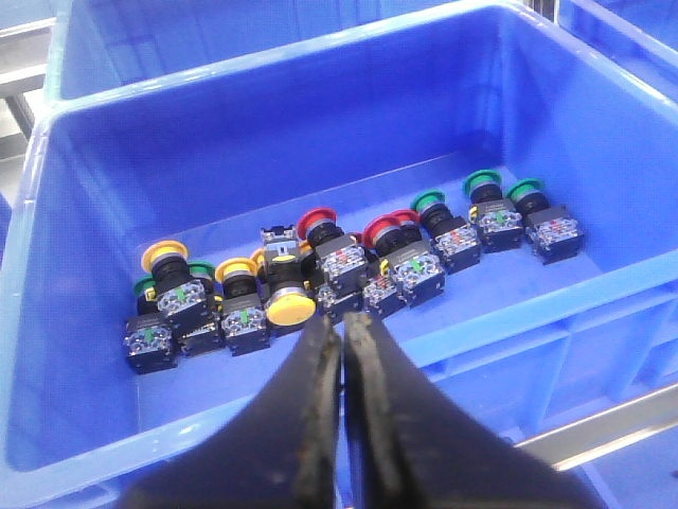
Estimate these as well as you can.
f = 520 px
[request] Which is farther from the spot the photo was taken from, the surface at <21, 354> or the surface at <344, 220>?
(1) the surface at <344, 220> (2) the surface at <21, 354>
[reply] (1)
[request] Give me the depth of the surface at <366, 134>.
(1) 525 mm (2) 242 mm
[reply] (1)
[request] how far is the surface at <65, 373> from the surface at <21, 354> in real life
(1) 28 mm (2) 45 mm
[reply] (2)
